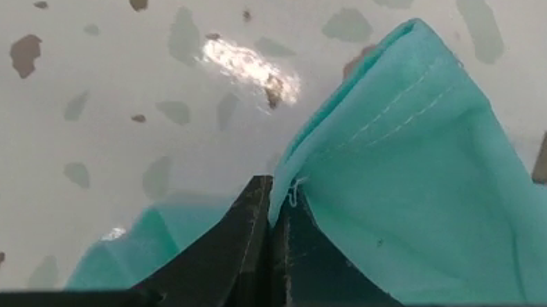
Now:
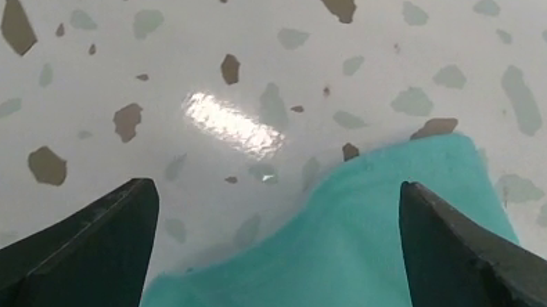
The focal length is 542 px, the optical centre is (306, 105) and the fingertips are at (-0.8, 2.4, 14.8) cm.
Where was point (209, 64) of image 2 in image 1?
out of view
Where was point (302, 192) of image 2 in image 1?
[218, 132]
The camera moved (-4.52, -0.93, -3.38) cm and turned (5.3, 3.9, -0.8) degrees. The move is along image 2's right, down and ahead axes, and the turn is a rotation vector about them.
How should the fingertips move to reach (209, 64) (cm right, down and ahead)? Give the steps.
In image 1: out of view, so can't triangulate
Depth: about 24.2 cm
Right of the camera = (x - centre x) * depth / focal length = (209 - 306) * 24.2 / 542 = -4.3 cm
Down from the camera = (y - centre y) * depth / focal length = (64 - 105) * 24.2 / 542 = -1.8 cm
From the fingertips = (right, down, depth) - fingertips = (-4.3, -1.8, 24.2) - (-0.8, 2.4, 14.8) = (-3.5, -4.2, 9.4) cm
Would closing now pinch that exact spot? no
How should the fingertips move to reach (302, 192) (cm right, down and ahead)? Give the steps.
In image 1: (218, 132)
Lens distortion: small
Corrected for the turn = (218, 132) rotated by (-5.3, -3.9, 0.8) degrees = (178, 182)
Shift in x = 178 - 302 = -124 px
Pixels from centre = 178 - 306 = -128 px
Depth = (focal length * move right - pixels from centre * move ahead) / shift = (542 * (-4.52) - (-128) * (-3.38)) / (-124) = (-2449.84 - 432.64) / (-124) = -2882.48 / (-124) = 23.2 cm
Right of the camera = (x - centre x) * depth / focal length = (302 - 306) * 23.2 / 542 = -0.2 cm
Down from the camera = (y - centre y) * depth / focal length = (192 - 105) * 23.2 / 542 = 3.7 cm
From the fingertips = (right, down, depth) - fingertips = (-0.2, 3.7, 23.2) - (-0.8, 2.4, 14.8) = (0.6, 1.3, 8.4) cm
Would closing now pinch that exact spot? no
